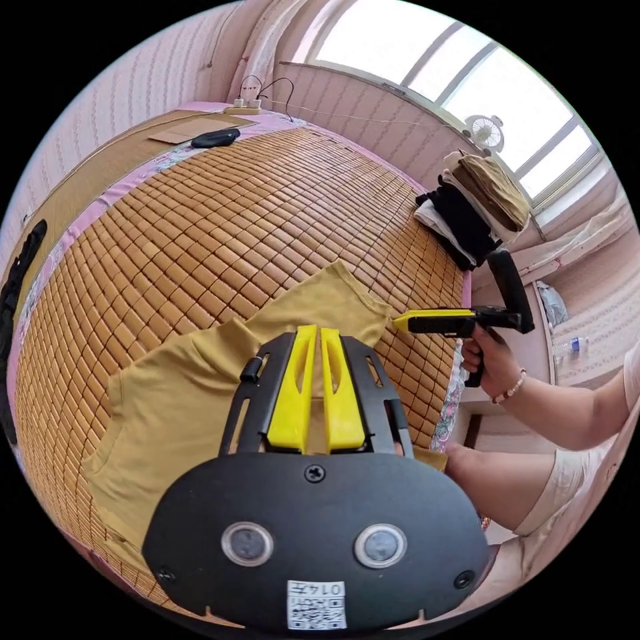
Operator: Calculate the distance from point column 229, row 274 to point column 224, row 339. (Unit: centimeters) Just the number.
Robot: 11.5
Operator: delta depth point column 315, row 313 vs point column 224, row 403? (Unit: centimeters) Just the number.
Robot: 8.7
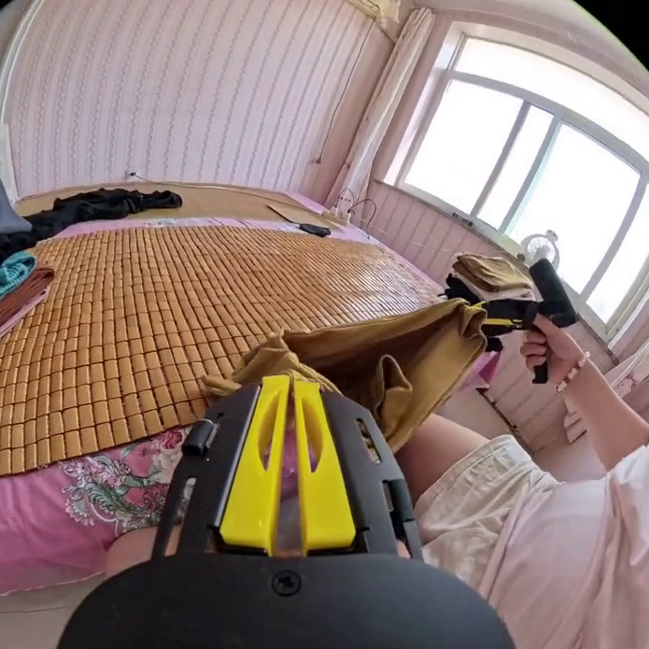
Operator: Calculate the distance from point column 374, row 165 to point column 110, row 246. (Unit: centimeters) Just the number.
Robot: 260.8
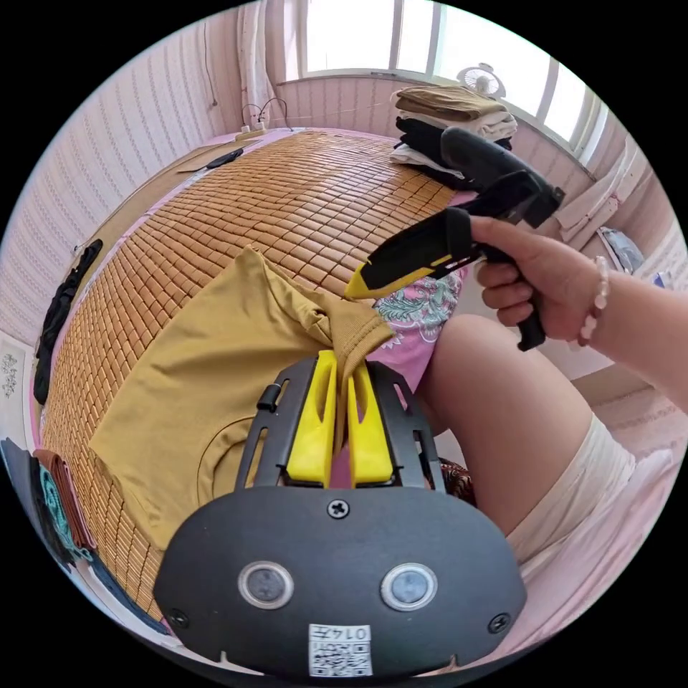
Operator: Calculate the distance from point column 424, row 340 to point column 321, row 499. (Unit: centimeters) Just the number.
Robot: 29.9
